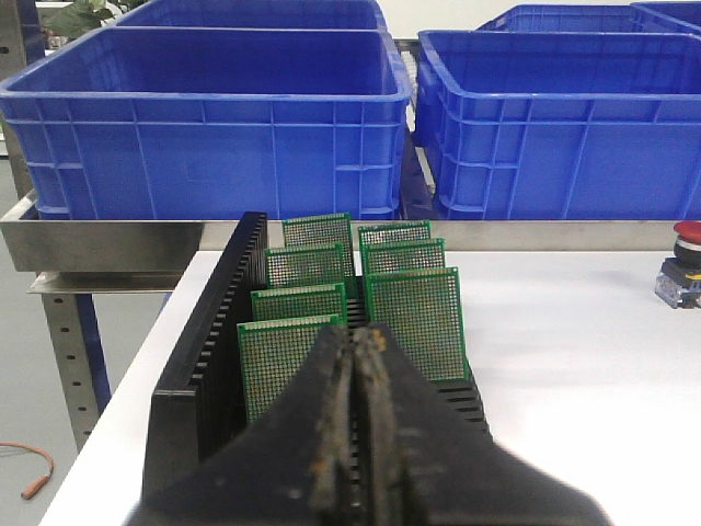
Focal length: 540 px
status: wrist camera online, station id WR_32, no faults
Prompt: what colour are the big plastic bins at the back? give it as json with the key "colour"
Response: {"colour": "blue"}

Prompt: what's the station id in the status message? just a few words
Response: station id is WR_32

Prompt: Say the depth of the surface at (x=191, y=289). A rough figure will do.
Response: 0.53 m

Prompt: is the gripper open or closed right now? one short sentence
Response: the gripper is closed.

Prompt: The rack located at (x=203, y=384) — depth? A rough figure will do.
Response: 0.27 m

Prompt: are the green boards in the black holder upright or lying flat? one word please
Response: upright

